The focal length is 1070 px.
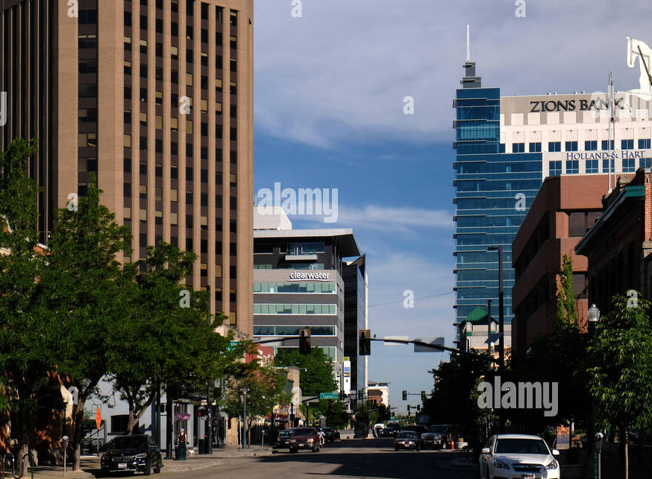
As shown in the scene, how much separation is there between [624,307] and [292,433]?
49.6 meters

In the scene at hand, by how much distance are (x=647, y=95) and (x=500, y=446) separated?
47.8m

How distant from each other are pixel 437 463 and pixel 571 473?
1505cm

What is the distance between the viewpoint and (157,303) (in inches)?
1919

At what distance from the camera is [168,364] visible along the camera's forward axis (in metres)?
47.3

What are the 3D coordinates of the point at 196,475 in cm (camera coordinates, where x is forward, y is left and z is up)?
(4171, 507, -926)

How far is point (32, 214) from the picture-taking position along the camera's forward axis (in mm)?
36772

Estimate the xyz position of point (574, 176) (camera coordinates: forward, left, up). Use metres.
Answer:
(77.75, -17.94, 4.59)

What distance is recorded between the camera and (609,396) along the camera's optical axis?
28672mm

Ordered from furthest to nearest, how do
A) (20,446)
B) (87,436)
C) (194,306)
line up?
(87,436)
(194,306)
(20,446)

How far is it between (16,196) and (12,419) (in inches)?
444

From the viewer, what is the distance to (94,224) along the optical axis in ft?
140

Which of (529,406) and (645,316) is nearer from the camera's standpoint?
(645,316)

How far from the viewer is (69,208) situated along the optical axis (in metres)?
44.6

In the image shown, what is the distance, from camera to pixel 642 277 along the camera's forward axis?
151 ft

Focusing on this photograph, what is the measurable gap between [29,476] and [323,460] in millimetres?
20137

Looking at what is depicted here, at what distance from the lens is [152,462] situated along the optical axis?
1687 inches

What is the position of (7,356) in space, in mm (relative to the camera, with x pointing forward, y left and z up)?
(33252, 9984, -3676)

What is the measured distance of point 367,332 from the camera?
174 feet

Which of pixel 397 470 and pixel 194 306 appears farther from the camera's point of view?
pixel 194 306

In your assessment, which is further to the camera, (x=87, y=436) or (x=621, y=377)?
(x=87, y=436)

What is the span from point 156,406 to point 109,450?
16245 millimetres

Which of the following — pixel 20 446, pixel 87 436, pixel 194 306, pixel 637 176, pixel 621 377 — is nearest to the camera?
pixel 621 377
